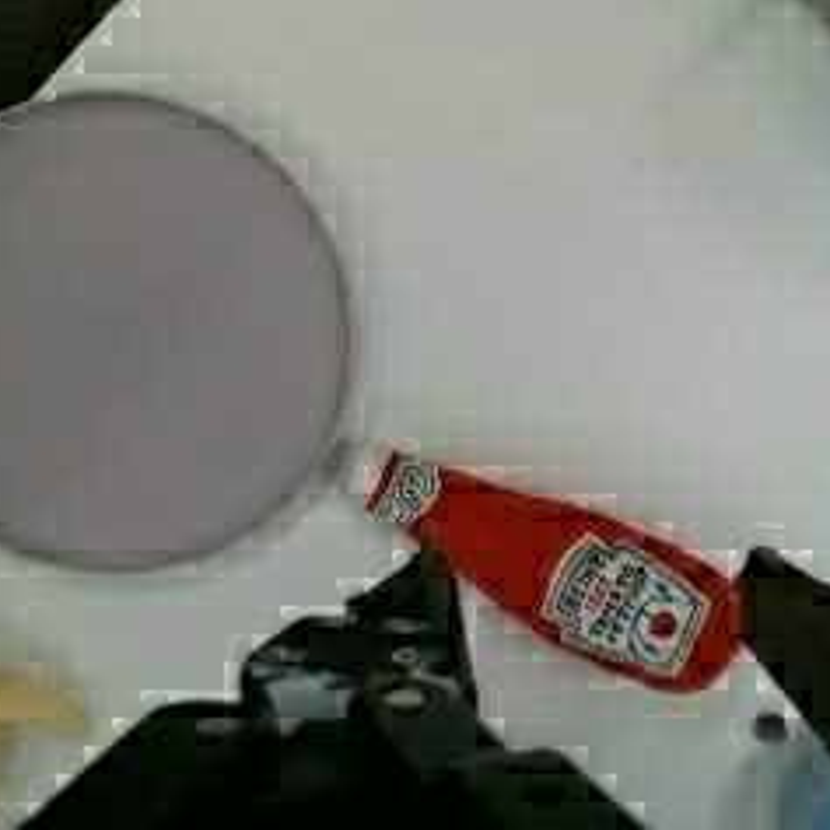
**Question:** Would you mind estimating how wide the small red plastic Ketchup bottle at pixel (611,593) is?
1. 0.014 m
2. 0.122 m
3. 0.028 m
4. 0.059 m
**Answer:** 4

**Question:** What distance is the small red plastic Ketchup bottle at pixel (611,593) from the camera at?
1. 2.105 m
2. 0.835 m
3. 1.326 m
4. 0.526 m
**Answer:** 4

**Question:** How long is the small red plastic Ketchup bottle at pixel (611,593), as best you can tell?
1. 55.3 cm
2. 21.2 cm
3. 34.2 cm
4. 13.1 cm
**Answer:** 2

